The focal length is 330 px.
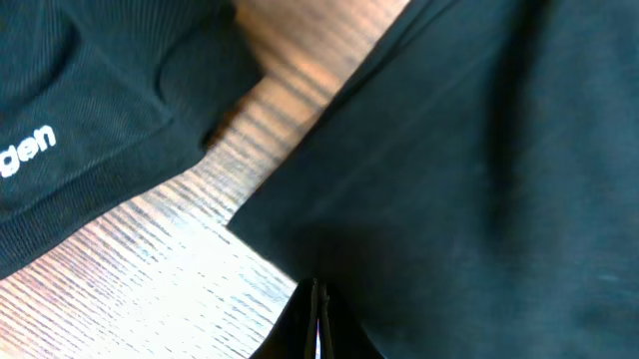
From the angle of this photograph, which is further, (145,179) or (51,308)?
(51,308)

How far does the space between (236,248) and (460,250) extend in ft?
0.265

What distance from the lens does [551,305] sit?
0.384 ft

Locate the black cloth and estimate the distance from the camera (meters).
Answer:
[469, 179], 0.111 meters

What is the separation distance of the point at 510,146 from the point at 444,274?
0.165ft

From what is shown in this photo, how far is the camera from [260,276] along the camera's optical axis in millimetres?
120

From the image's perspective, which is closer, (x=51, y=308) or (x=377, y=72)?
(x=377, y=72)

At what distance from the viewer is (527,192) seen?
0.109 m

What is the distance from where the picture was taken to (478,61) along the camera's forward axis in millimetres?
103

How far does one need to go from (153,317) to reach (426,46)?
13.9 centimetres

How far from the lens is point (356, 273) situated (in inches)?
4.70

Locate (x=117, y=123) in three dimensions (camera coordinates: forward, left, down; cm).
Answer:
(10.1, 6.4, -1.8)

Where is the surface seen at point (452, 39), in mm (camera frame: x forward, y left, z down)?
(101, -41, -44)

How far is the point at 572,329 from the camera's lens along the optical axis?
0.120 metres

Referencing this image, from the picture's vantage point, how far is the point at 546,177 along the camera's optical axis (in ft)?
0.354

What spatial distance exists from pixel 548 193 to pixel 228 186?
0.360 ft

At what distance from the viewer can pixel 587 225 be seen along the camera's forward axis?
111mm
